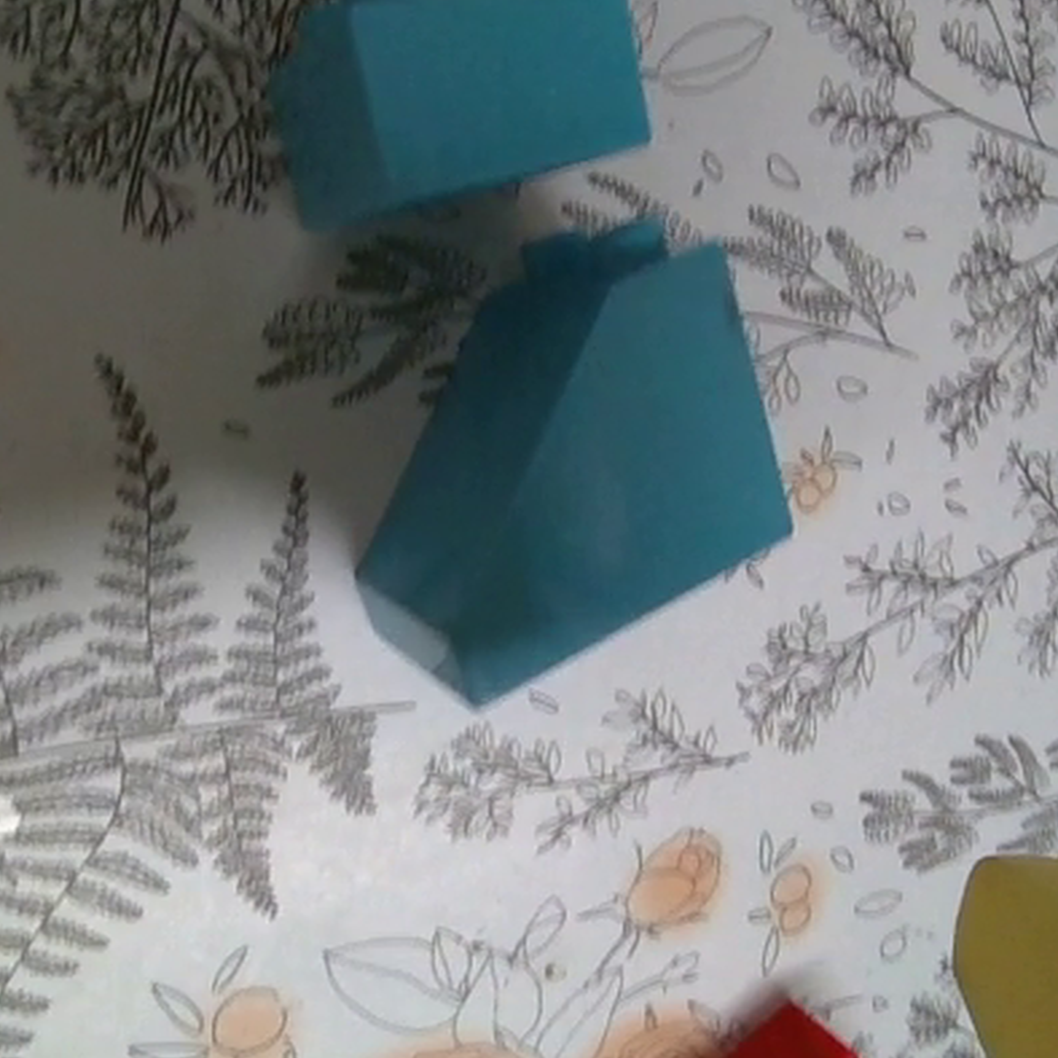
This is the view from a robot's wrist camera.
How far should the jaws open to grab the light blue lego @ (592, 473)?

0.055 m.

